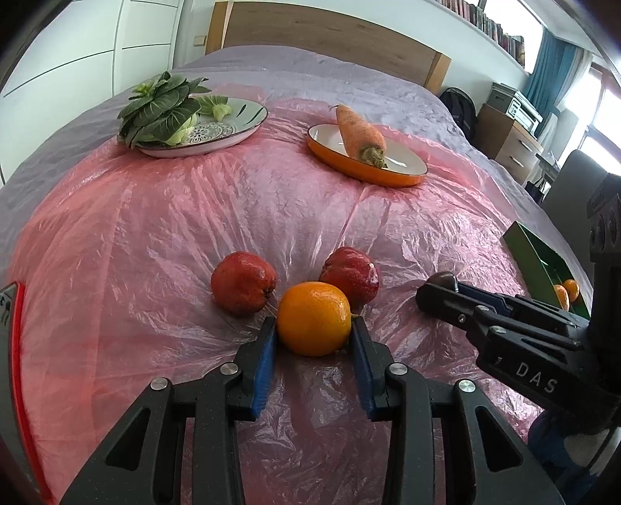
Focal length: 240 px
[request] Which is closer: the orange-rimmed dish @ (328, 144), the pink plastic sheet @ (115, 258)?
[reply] pink plastic sheet
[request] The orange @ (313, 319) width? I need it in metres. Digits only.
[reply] 0.035
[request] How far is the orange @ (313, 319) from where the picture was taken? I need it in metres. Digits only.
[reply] 0.104
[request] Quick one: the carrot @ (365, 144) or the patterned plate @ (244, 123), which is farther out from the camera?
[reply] patterned plate
